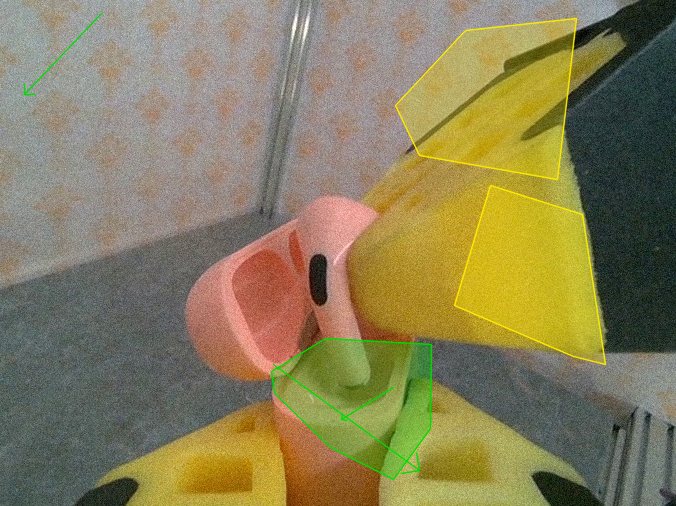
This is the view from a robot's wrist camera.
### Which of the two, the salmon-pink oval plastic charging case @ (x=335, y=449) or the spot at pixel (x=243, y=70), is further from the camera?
The spot at pixel (x=243, y=70).

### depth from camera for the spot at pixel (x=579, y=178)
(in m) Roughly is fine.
Roughly 0.07 m.

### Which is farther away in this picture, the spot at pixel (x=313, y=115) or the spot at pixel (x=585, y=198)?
The spot at pixel (x=313, y=115).

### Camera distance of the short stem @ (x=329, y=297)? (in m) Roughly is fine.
Roughly 0.08 m.

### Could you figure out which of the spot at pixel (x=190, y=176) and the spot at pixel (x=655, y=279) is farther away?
The spot at pixel (x=190, y=176).

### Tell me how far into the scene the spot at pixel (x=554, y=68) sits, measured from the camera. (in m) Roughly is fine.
Roughly 0.10 m.

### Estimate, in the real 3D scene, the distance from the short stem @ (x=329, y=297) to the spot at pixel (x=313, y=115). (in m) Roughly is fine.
Roughly 0.87 m.

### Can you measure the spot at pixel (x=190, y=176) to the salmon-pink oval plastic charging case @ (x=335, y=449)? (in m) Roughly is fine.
Roughly 0.81 m.

